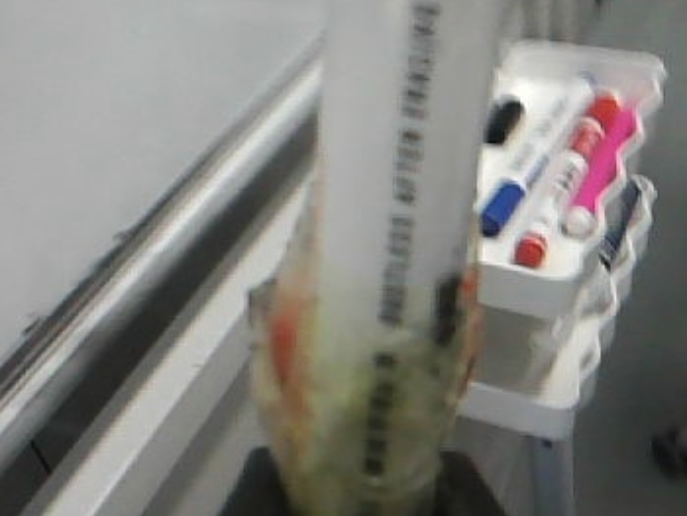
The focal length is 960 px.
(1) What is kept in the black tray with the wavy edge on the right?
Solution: The tray with the wavy edge is white, not black, and it holds marker pens.
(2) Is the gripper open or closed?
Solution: It seems to be closed around a pale object with printed lettering, with its dark fingertips on either side.
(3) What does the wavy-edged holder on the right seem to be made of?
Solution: It seems to be made of plastic.
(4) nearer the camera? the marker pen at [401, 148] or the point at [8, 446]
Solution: The marker pen at [401, 148]
